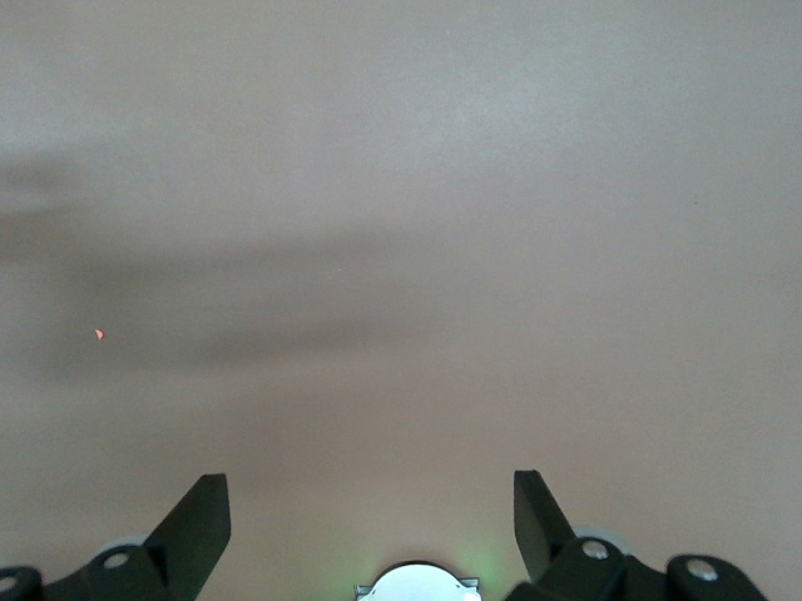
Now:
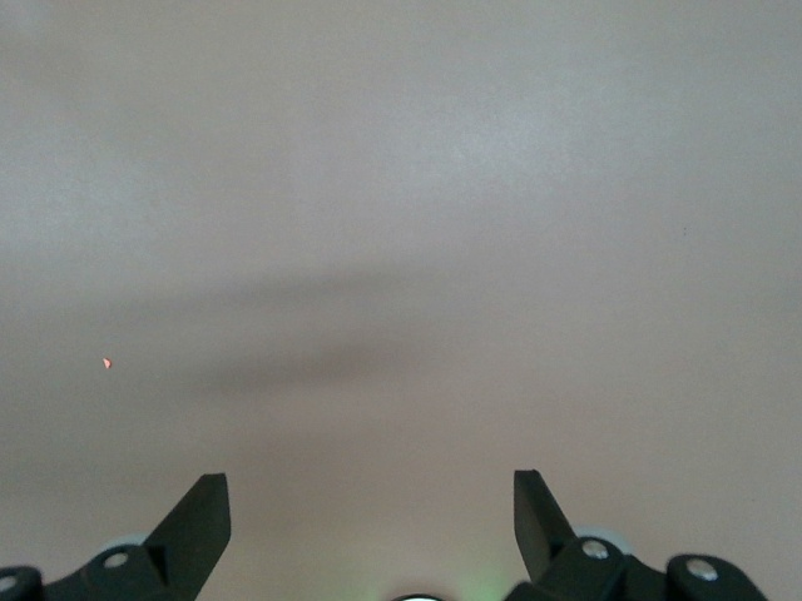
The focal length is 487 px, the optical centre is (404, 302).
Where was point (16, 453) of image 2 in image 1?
[12, 423]
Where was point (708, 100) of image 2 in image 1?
[728, 60]
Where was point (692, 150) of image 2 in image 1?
[707, 114]
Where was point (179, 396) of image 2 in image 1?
[174, 367]
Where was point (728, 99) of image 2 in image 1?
[749, 58]
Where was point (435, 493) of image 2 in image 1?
[433, 464]
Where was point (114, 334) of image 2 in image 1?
[105, 304]
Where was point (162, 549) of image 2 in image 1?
on the gripper
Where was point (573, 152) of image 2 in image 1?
[582, 115]
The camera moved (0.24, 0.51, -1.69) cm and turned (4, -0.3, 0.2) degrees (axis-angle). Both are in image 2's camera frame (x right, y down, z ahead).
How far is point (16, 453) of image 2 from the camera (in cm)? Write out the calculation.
Same point in image 1: (12, 423)
Lens distortion: small
Without the rotation = (12, 423) rotated by (-4, 0.3, -0.2) degrees = (9, 461)
Shift in y = 461 − 453 = 8 px, too small to triangulate
Depth ≈ 67.9 cm
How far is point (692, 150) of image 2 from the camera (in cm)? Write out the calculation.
Same point in image 1: (707, 114)
Lens distortion: small
Without the rotation = (707, 114) rotated by (-4, 0.3, -0.2) degrees = (703, 151)
Shift in x = 703 − 692 = 11 px
Pixels from centre = 703 − 404 = 299 px
Depth = (focal length × move right − pixels from centre × move ahead) ÷ shift = (487 × 0.24 − 299 × (-1.69)) ÷ 11 = (116.88 − (-505.31)) ÷ 11 = 622.19 ÷ 11 = 56.6 cm
